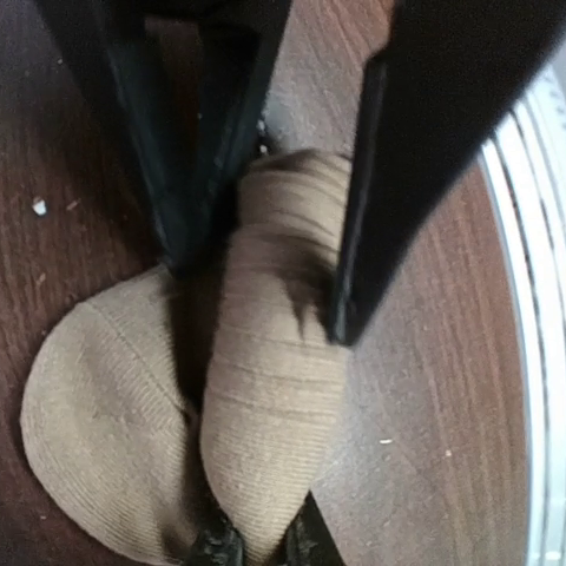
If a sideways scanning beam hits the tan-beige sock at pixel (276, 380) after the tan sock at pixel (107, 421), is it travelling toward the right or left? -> right
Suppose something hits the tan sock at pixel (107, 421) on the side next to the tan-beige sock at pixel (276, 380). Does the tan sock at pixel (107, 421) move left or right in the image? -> left
